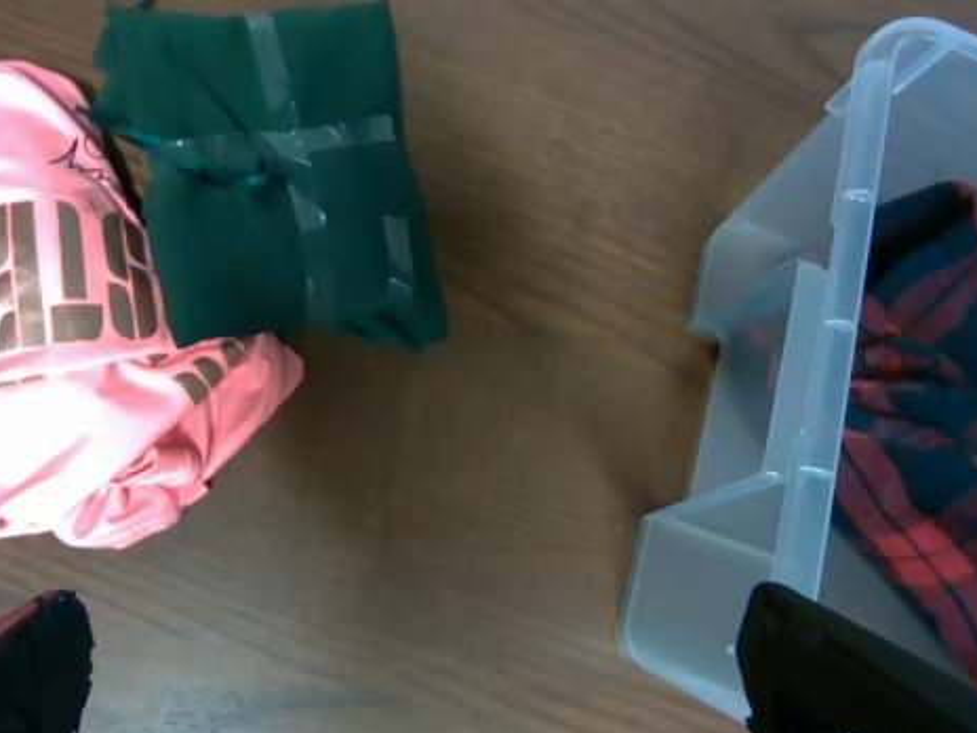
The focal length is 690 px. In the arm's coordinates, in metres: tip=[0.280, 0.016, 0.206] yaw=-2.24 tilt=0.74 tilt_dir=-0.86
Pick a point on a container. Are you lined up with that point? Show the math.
Container: pixel (950, 112)
Where the gripper would land if it went straight down: (315, 585)
Gap right in the picture ≈ 0.243 m
Gap up in the picture ≈ 0.186 m
Picture right, in the arm's axes = (cos(yaw), sin(yaw)) = (cos(-2.24), sin(-2.24)) = (-0.620, -0.784)
Picture up, in the arm's axes = (-sin(yaw), cos(yaw)) = (0.784, -0.620)
Move = gap right × picture right + gap up × picture up = 0.243 × (-0.620, -0.784) + 0.186 × (0.784, -0.620) = (-0.005, -0.306) m
New position = tip + move = (0.280, 0.016) + (-0.005, -0.306) = (0.275, -0.290) m
Distance to move = √((-0.005)² + (-0.306)²) = 0.306 m
Lined up (within 0.02 m)? 0.306 ≥ 0.02, so no
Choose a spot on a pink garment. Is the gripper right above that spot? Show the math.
Pink garment: pixel (51, 424)
Where the gripper would land if it went straight down: (315, 585)
Gap right in the picture ≈ -0.106 m
Gap up in the picture ≈ 0.059 m
Picture right, in the arm's axes = (cos(yaw), sin(yaw)) = (cos(-2.24), sin(-2.24)) = (-0.620, -0.784)
Picture up, in the arm's axes = (-sin(yaw), cos(yaw)) = (0.784, -0.620)
Move = gap right × picture right + gap up × picture up = -0.106 × (-0.620, -0.784) + 0.059 × (0.784, -0.620) = (0.112, 0.047) m
New position = tip + move = (0.280, 0.016) + (0.112, 0.047) = (0.392, 0.063) m
Distance to move = √(0.112² + 0.047²) = 0.121 m
Lined up (within 0.02 m)? 0.121 ≥ 0.02, so no
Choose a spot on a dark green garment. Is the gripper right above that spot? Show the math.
Dark green garment: pixel (257, 274)
Where the gripper would land if it went straight down: (315, 585)
Gap right in the picture ≈ -0.031 m
Gap up in the picture ≈ 0.122 m
Picture right, in the arm's axes = (cos(yaw), sin(yaw)) = (cos(-2.24), sin(-2.24)) = (-0.620, -0.784)
Picture up, in the arm's axes = (-sin(yaw), cos(yaw)) = (0.784, -0.620)
Move = gap right × picture right + gap up × picture up = -0.031 × (-0.620, -0.784) + 0.122 × (0.784, -0.620) = (0.115, -0.051) m
New position = tip + move = (0.280, 0.016) + (0.115, -0.051) = (0.395, -0.035) m
Distance to move = √(0.115² + (-0.051)²) = 0.126 m
Lined up (within 0.02 m)? 0.126 ≥ 0.02, so no
